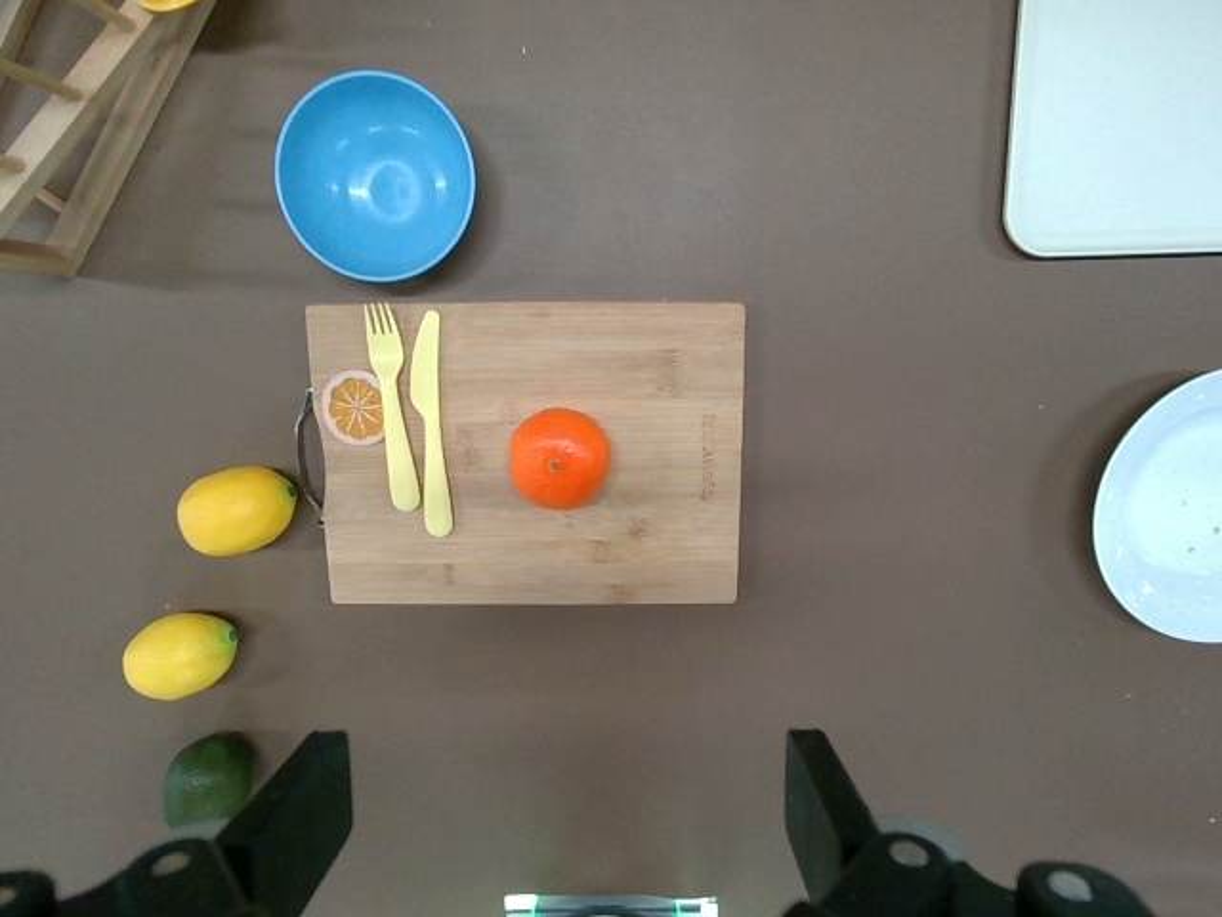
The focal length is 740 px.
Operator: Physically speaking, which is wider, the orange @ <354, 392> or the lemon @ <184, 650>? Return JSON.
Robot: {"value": "lemon"}
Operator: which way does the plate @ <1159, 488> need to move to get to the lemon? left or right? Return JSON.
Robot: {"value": "left"}
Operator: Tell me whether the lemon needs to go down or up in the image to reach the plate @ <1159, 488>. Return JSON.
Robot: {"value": "up"}
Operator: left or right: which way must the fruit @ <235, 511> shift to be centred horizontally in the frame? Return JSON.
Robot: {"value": "right"}
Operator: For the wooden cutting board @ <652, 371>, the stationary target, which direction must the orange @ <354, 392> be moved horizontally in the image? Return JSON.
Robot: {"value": "right"}
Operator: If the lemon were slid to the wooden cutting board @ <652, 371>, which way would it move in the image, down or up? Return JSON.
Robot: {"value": "up"}
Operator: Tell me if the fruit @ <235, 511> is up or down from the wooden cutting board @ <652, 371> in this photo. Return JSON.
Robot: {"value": "down"}
